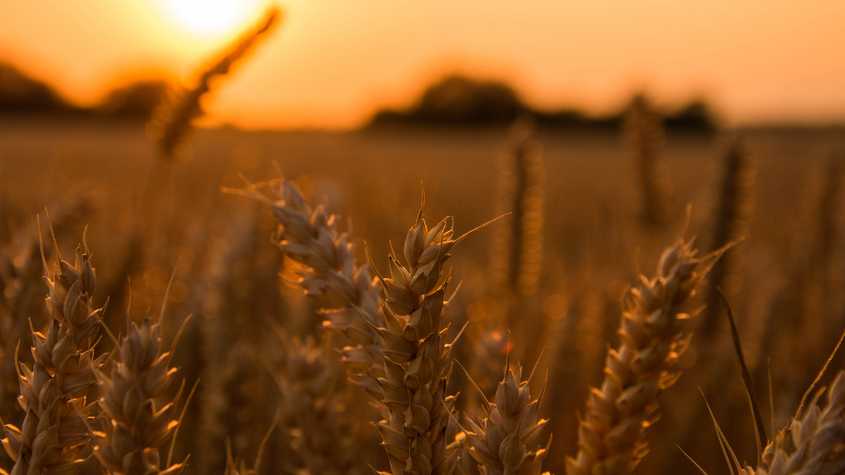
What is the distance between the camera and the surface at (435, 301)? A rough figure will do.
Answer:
Around 149 millimetres.
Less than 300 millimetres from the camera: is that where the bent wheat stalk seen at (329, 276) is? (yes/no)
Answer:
Yes.
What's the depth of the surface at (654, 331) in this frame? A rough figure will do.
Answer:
Around 178 millimetres.
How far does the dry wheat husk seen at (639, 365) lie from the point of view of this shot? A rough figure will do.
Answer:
Around 180 millimetres.
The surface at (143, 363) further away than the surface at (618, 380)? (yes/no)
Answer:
No.
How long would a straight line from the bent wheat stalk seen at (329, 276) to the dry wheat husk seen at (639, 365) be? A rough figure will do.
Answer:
Around 89 millimetres.
